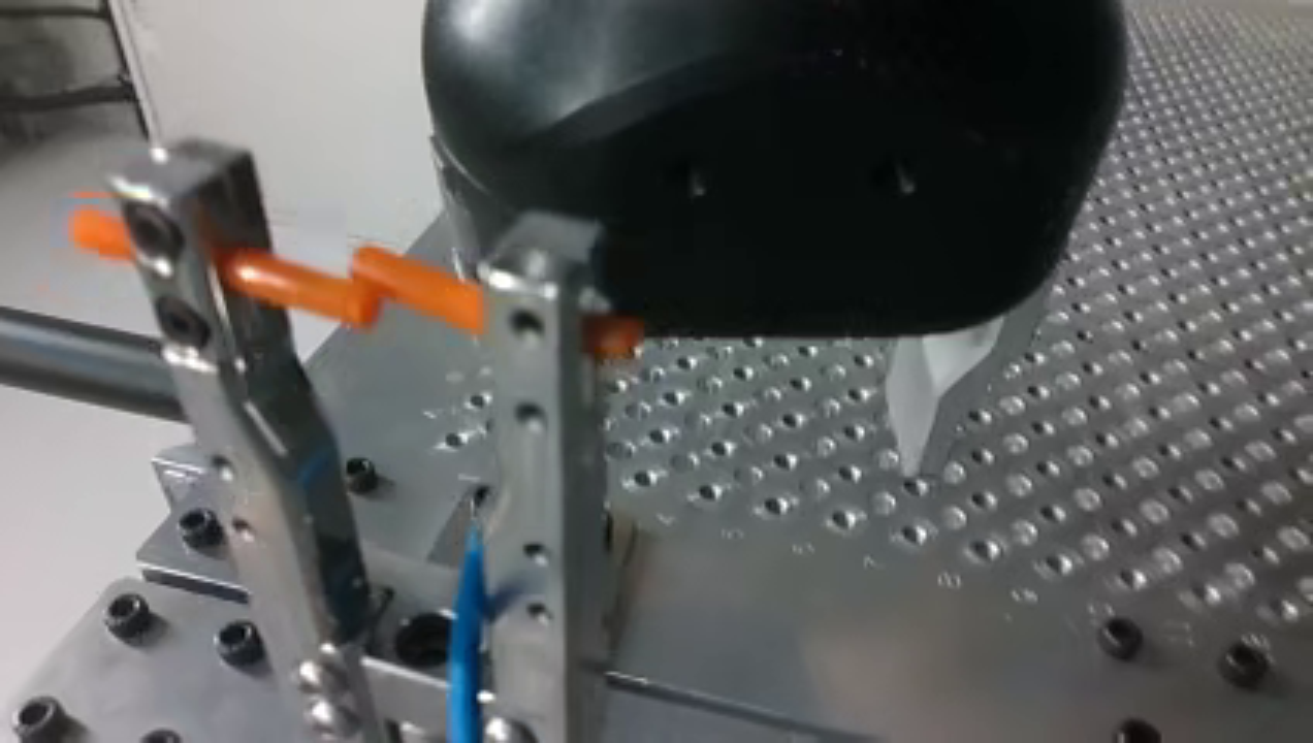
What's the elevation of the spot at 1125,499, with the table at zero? 0.0cm
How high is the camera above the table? 20.0cm
